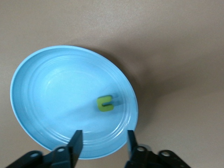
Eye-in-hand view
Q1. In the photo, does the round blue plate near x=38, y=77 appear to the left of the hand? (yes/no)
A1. yes

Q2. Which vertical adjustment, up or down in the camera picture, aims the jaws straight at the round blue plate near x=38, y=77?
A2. That's a move up.

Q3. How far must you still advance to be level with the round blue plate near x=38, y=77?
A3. Around 0.055 m forward.

